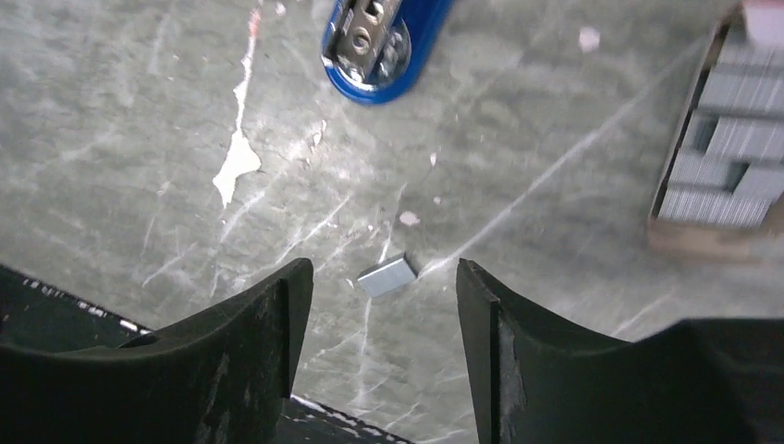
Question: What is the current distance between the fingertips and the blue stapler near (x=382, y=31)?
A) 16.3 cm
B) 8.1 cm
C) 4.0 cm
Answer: B)

